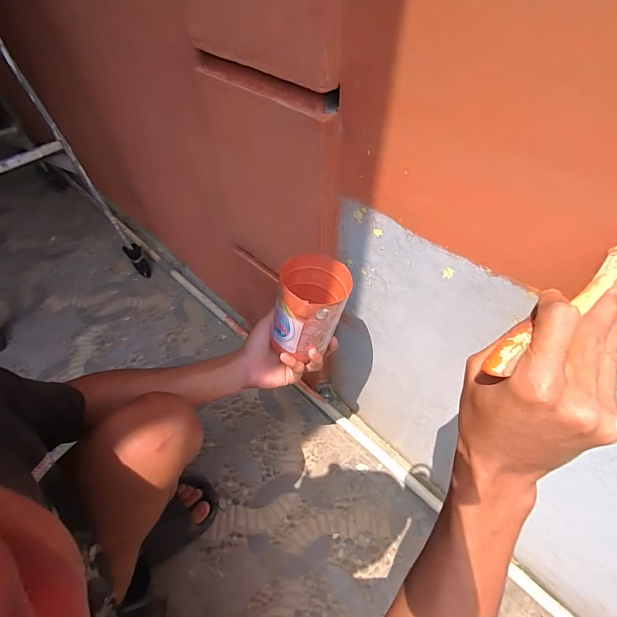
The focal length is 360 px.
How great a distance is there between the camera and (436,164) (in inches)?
14.33

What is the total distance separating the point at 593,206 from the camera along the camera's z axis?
292 mm

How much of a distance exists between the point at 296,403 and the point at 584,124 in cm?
72.2

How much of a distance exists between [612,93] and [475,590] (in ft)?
1.151

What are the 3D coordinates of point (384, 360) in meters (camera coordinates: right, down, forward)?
(0.130, 0.090, 0.618)

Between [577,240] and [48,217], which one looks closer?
[577,240]

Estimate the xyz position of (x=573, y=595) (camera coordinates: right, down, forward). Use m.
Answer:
(0.436, 0.472, 0.592)

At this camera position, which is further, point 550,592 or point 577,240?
point 550,592

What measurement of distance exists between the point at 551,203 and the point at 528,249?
0.046 meters

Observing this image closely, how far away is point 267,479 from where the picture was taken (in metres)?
0.751

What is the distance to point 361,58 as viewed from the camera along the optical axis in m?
0.365

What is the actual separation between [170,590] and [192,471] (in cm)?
19.4

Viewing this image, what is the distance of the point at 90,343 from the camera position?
0.941 meters

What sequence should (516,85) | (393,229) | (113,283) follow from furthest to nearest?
(113,283), (393,229), (516,85)

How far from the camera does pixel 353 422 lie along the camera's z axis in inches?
32.19

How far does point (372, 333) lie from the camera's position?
600 millimetres

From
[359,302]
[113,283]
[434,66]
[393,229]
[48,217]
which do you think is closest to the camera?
[434,66]

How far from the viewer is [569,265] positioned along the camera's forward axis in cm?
32.0

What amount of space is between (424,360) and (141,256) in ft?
2.997

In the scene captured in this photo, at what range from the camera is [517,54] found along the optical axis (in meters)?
0.276

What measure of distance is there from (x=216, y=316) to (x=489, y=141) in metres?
0.803

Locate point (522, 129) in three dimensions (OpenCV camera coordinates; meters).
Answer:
(0.180, -0.150, 0.302)

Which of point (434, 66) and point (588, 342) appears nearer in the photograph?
point (588, 342)
